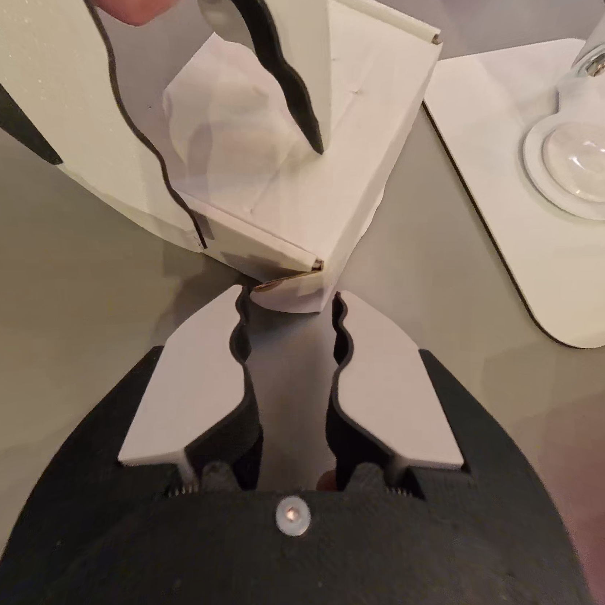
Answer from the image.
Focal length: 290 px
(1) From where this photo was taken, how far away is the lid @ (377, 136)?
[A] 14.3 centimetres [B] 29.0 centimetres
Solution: [A] 14.3 centimetres
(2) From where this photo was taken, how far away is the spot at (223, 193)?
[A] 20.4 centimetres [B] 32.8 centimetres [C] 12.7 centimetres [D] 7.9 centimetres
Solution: [C] 12.7 centimetres
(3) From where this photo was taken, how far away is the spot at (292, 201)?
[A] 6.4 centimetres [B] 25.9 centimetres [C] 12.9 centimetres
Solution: [C] 12.9 centimetres
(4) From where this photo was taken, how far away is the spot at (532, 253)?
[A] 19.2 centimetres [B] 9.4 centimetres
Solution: [A] 19.2 centimetres
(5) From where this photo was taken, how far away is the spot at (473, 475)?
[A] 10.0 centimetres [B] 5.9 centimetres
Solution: [B] 5.9 centimetres
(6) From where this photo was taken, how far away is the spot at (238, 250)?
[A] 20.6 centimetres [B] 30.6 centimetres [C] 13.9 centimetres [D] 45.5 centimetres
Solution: [C] 13.9 centimetres
